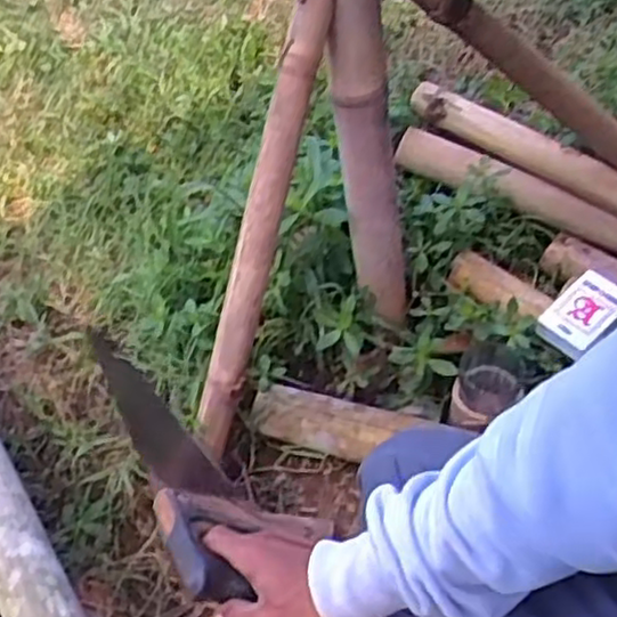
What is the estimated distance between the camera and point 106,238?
1.10 meters

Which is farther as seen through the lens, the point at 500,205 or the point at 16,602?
the point at 500,205

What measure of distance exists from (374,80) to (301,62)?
8.7 cm

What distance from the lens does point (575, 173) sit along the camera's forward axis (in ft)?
3.28

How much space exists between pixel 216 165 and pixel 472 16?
0.50 meters

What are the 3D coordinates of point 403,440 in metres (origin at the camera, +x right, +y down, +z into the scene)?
(0.077, 0.107, 0.678)

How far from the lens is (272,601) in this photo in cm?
57.4

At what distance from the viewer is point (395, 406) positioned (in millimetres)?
955

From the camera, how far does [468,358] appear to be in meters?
0.93

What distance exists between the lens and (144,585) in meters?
0.87

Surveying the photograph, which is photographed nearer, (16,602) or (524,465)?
(524,465)

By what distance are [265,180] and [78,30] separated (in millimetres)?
851

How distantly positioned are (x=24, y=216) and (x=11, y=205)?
0.04 m

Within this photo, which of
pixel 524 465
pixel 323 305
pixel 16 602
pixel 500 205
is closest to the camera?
pixel 524 465

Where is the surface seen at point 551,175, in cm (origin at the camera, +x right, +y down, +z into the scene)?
(29.6, -16.3, 100.7)

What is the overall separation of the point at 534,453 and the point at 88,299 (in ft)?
2.32

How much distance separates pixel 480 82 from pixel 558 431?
75.6 cm

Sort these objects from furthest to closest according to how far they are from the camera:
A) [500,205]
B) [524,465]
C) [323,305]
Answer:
[500,205] → [323,305] → [524,465]

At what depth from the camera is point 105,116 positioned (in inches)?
48.26

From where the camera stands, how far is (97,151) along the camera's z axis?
118.0 centimetres

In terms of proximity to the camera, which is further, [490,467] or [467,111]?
[467,111]

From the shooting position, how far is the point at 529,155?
1.02 metres

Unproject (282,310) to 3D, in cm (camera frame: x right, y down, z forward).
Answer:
(-3.1, 0.3, 97.1)
